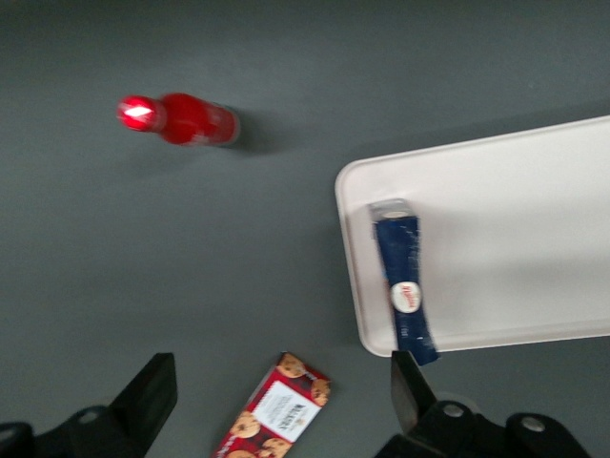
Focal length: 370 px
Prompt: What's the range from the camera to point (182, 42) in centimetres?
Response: 43.8 cm.

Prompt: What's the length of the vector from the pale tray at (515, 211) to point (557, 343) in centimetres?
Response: 19.1 cm.

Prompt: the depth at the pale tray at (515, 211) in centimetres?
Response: 45.1 cm.

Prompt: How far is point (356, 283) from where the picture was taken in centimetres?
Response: 48.2 cm.

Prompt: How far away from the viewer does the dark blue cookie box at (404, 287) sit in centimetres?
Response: 36.7 cm.

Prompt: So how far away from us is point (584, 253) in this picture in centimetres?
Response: 45.9 cm.

